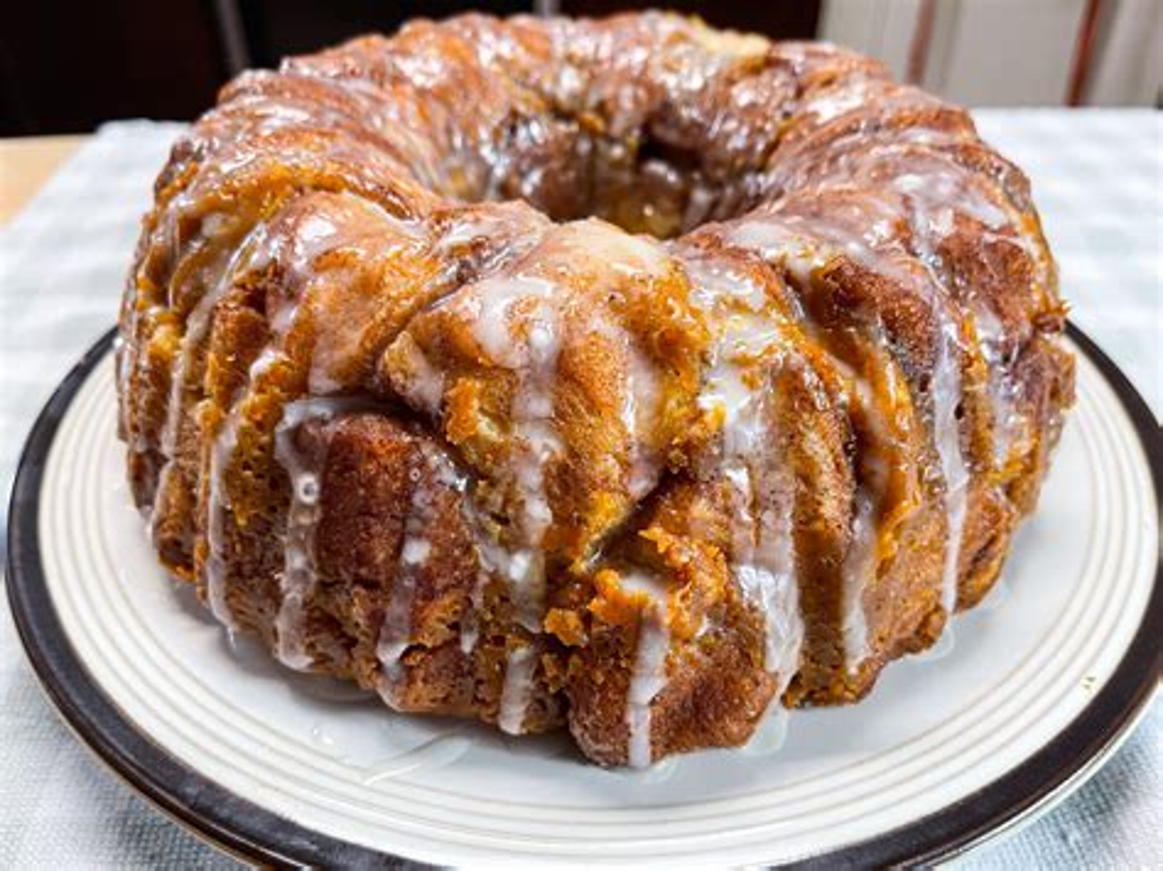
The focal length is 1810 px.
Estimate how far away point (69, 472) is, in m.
0.549
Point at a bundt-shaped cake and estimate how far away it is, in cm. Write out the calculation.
Location: (590, 374)
Edges: (118, 359), (1068, 388)
Size in the image = √((1068 − 118)² + (388 − 359)²) = 950 px
True size ≈ 24.5 cm
Depth = focal length × true size / size in the image = 1810 × 24.5 / 950 = 46.7 cm
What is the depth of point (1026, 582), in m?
0.515
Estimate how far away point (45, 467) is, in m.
0.550
